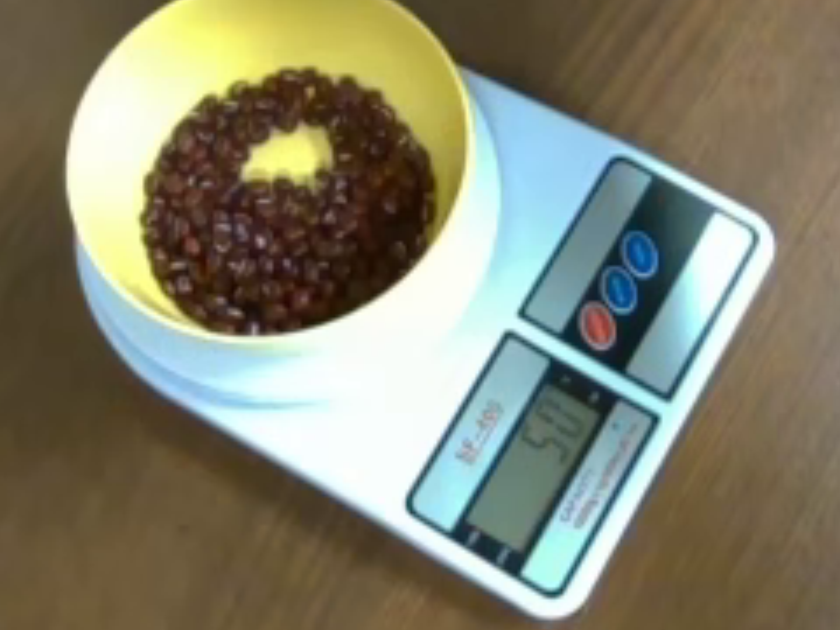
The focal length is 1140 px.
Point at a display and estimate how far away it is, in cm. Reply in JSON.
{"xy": [558, 425], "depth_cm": 36.0}
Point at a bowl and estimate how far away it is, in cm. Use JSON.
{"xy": [264, 22], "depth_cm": 36.1}
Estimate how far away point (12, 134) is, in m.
0.442
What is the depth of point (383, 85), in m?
0.369
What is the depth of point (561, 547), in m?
0.351
